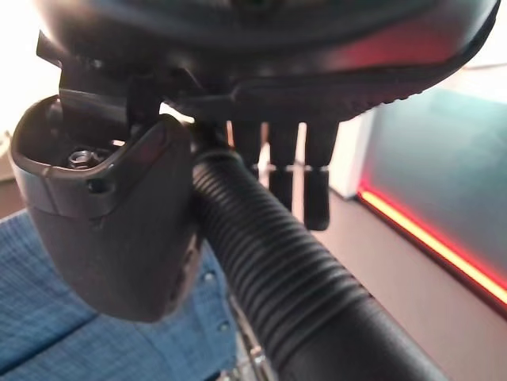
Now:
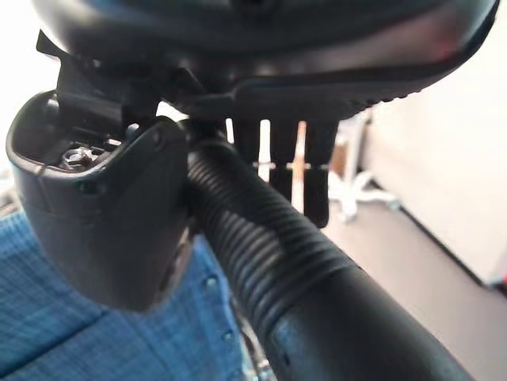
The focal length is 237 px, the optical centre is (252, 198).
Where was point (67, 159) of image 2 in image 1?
moved
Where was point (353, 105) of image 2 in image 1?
on the gripper
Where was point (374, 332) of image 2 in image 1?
on the gripper
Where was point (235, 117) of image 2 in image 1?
on the gripper
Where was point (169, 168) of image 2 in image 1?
on the gripper
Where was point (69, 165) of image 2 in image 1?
moved
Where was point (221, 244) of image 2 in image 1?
on the gripper
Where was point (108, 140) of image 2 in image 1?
moved
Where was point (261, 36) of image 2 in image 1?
on the gripper
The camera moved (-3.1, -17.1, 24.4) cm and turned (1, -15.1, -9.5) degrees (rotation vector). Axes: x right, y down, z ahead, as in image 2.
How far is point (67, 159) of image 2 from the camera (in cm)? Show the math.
Same point in image 1: it moved, so can't triangulate
Depth ≈ 5.7 cm
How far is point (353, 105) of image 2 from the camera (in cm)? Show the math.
Same point in image 1: it moves with the camera, so can't triangulate
Depth ≈ 7.2 cm
